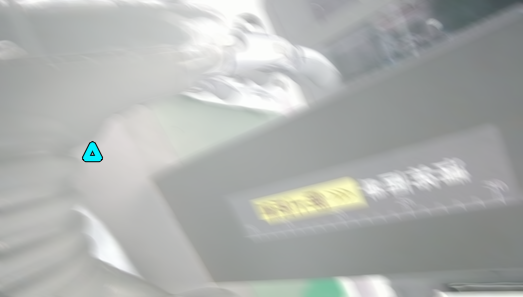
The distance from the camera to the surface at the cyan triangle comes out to 10 inches.
